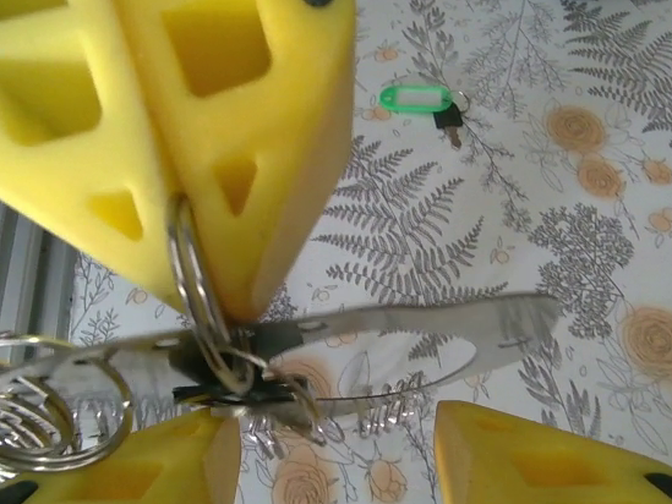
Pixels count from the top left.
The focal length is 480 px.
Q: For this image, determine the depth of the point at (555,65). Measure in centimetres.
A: 34.6 centimetres
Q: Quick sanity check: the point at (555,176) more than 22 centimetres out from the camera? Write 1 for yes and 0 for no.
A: 1
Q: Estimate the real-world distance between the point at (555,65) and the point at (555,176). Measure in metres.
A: 0.102 metres
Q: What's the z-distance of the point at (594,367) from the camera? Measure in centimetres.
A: 24.5 centimetres
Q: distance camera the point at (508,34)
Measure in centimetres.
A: 36.0 centimetres
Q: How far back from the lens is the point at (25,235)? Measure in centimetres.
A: 27.7 centimetres
